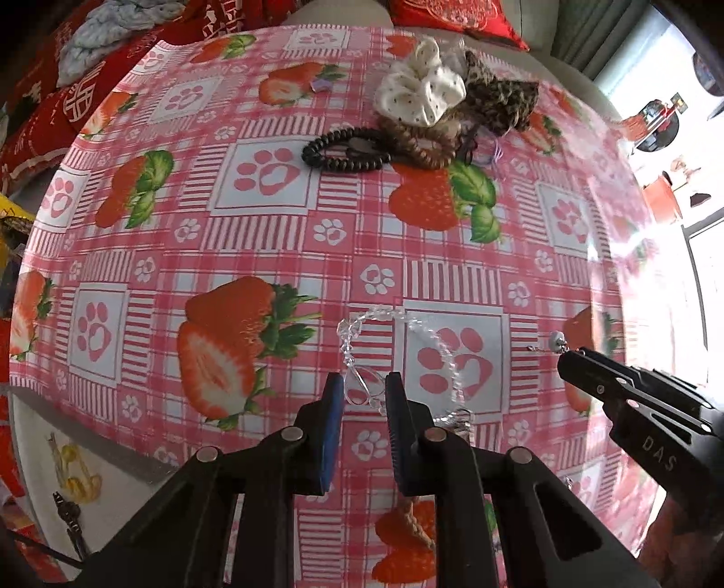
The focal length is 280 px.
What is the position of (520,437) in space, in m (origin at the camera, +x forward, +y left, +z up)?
(0.146, -0.101, -0.083)

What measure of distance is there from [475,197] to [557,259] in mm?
81

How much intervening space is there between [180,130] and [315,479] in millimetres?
276

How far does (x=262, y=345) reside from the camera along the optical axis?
0.143m

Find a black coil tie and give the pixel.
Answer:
(344,152)

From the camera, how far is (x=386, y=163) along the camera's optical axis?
175mm

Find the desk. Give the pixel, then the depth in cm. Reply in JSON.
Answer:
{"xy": [272, 226], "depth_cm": 15.7}

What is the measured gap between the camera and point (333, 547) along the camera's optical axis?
0.121 metres

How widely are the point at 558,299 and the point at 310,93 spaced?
264 mm

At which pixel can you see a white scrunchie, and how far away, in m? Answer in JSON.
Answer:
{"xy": [421, 91], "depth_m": 0.158}

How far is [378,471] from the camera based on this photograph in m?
0.135

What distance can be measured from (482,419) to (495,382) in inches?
0.94

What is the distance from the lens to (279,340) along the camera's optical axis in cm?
14.4

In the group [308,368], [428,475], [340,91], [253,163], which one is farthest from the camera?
[340,91]

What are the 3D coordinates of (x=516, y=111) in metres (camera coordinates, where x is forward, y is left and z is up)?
(0.172, -0.134, 0.174)

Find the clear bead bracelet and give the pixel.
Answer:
(407, 358)

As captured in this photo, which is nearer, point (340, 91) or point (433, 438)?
point (433, 438)

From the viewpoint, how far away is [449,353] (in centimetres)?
15.3

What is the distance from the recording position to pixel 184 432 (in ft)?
0.416

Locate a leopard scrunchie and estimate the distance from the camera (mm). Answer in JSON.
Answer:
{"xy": [502, 100], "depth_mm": 171}

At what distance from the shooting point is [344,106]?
7.35 inches
